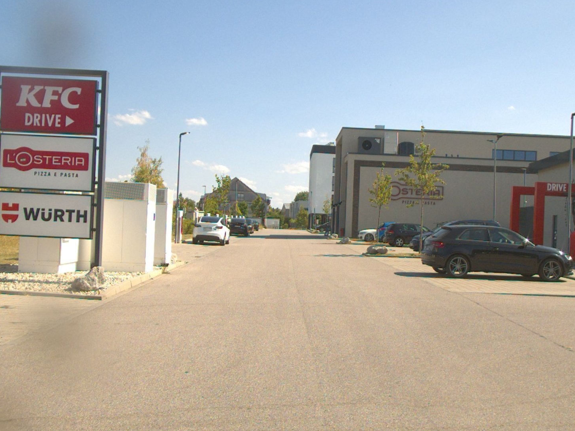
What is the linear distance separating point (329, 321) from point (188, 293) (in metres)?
4.26

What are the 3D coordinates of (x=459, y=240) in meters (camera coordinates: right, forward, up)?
(4.76, 17.69, -0.66)

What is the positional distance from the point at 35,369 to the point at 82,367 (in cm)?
45

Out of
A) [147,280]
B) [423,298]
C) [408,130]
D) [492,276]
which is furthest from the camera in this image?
[408,130]

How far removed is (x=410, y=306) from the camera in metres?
11.3

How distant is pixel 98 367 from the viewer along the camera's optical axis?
668 cm

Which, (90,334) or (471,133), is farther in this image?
(471,133)

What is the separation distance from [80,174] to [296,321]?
6.32 meters

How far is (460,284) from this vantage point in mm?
15367

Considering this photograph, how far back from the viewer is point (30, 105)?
44.5ft

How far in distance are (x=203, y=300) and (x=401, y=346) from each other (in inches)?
202

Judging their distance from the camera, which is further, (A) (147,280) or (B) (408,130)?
(B) (408,130)

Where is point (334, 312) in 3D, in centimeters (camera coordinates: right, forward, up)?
(78, 1068, -154)

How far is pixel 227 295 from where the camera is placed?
42.3 ft

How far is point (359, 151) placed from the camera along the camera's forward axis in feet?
185

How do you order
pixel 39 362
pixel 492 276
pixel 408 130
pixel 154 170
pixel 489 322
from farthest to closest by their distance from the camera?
pixel 154 170 → pixel 408 130 → pixel 492 276 → pixel 489 322 → pixel 39 362

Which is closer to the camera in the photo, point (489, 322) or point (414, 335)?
point (414, 335)

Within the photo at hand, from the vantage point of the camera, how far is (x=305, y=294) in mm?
13058

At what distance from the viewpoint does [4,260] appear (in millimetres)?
18735

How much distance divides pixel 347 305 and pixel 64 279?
6535 mm

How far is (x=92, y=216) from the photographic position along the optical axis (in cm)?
1654

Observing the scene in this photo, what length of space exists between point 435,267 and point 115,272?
9.15m

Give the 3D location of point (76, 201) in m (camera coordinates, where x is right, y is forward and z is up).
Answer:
(-4.44, 13.53, 0.28)
